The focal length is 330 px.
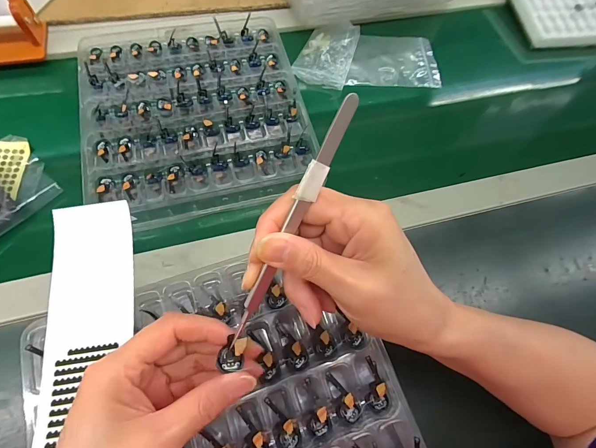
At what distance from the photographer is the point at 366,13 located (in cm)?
48.0

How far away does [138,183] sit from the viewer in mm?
350

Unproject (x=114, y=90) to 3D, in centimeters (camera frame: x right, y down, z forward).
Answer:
(-22.0, -16.0, 38.9)

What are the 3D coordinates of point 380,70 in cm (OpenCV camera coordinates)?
(12.2, -22.6, 48.8)

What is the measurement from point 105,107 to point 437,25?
0.529 meters

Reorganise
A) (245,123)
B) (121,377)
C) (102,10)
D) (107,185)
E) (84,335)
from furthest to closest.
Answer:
(102,10), (245,123), (107,185), (84,335), (121,377)

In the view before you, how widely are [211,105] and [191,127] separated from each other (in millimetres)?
40

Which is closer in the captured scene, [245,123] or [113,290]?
[113,290]

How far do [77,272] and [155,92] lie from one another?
246 mm

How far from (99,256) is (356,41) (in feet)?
1.406

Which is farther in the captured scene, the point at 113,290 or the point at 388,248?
the point at 113,290

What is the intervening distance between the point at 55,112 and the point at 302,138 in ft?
1.257

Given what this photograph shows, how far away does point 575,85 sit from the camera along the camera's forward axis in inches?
29.70

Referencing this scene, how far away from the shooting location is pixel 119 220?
260 millimetres

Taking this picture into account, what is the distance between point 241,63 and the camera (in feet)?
1.399

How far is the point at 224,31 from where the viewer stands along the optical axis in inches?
17.31

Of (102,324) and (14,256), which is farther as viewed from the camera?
(14,256)

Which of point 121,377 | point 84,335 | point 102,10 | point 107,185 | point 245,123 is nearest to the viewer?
point 121,377

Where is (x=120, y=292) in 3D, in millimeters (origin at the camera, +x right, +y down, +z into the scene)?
(-136, 53, 249)

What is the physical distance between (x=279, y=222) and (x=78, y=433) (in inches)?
5.58

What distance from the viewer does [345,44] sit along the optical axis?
18.39 inches

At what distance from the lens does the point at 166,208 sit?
1.145 ft

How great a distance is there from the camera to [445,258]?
384 mm
